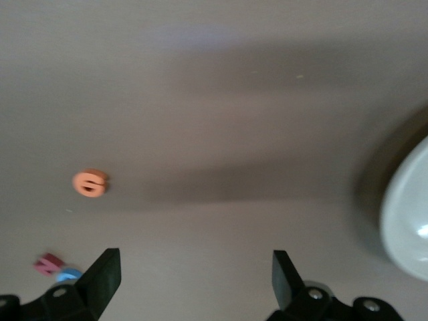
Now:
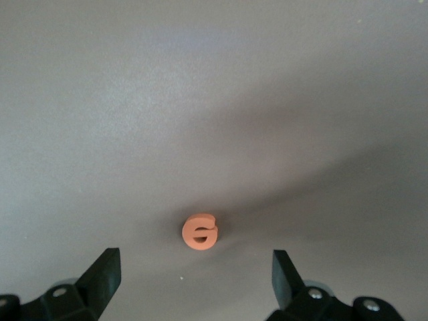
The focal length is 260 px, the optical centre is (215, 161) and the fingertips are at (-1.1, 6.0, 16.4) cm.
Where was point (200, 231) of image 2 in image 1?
[88, 183]
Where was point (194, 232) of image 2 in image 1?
[83, 183]
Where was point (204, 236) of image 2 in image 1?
[92, 187]
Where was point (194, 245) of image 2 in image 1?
[82, 192]
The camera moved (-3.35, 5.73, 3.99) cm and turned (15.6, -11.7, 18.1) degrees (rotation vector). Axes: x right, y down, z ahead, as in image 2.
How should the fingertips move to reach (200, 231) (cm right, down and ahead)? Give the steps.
Same point in image 1: (88, 183)
Lens distortion: small
Corrected for the turn = (88, 183) rotated by (-15.6, 11.7, -18.1) degrees = (165, 284)
Disparity in y = 284 - 231 = 53 px
Pixels from centre = 284 - 161 = 123 px
Depth = (focal length * move down - pixels from centre * move ahead) / disparity = (260 * 5.73 - 123 * 3.99) / 53 = (1489.8 - 490.77) / 53 = 999.03 / 53 = 18.8 cm
Right of the camera = (x - centre x) * depth / focal length = (200 - 215) * 18.8 / 260 = -1.1 cm
Down from the camera = (y - centre y) * depth / focal length = (231 - 161) * 18.8 / 260 = 5.1 cm
From the fingertips = (right, down, depth) - fingertips = (-1.1, 5.1, 18.8) - (-1.1, 6.0, 16.4) = (0.0, -0.9, 2.4) cm
Is that point where the fingertips would close? no
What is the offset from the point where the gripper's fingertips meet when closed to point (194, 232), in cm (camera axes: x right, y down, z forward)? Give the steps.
Same point in image 1: (83, 183)
Lens distortion: small
Corrected for the turn = (83, 183) rotated by (-15.6, 11.7, -18.1) degrees = (160, 285)
Disparity in y = 285 - 232 = 53 px
Pixels from centre = 285 - 161 = 124 px
Depth = (focal length * move down - pixels from centre * move ahead) / disparity = (260 * 5.73 - 124 * 3.99) / 53 = (1489.8 - 494.76) / 53 = 995.04 / 53 = 18.8 cm
Right of the camera = (x - centre x) * depth / focal length = (194 - 215) * 18.8 / 260 = -1.5 cm
Down from the camera = (y - centre y) * depth / focal length = (232 - 161) * 18.8 / 260 = 5.1 cm
From the fingertips = (right, down, depth) - fingertips = (-1.5, 5.1, 18.8) - (-1.1, 6.0, 16.4) = (-0.4, -0.9, 2.4) cm
Is that point where the fingertips would close? no
